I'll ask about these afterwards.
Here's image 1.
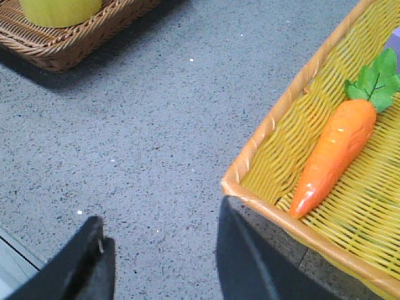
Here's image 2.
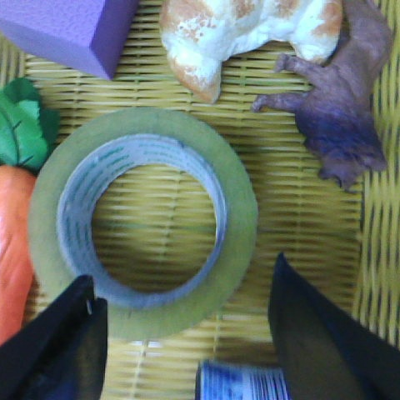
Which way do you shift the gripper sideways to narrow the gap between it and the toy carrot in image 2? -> left
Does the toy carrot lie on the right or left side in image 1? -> right
